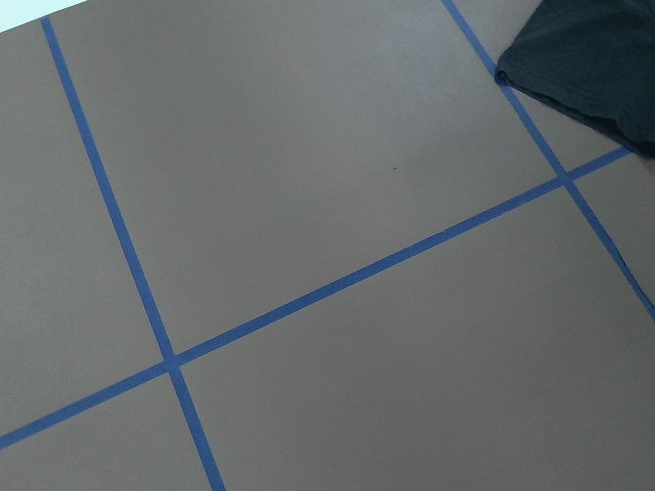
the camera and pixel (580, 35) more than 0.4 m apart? Yep
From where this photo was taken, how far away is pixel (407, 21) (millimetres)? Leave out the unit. 508
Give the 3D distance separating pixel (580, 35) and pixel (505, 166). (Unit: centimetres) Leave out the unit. 17.9
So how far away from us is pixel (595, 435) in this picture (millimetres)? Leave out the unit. 395
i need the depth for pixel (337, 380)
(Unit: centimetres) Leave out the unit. 40.7
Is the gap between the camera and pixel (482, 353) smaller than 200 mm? Nope
